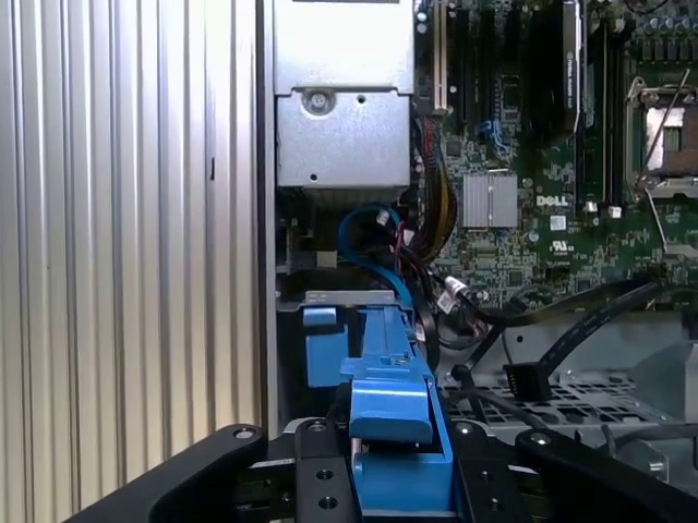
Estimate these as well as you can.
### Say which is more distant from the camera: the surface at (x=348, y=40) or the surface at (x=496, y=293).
the surface at (x=496, y=293)

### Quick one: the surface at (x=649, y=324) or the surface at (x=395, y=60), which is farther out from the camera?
the surface at (x=649, y=324)

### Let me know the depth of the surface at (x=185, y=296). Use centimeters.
roughly 36.6 centimetres

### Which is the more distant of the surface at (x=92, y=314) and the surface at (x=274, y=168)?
the surface at (x=92, y=314)

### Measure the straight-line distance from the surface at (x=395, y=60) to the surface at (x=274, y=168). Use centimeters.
roughly 7.6 centimetres

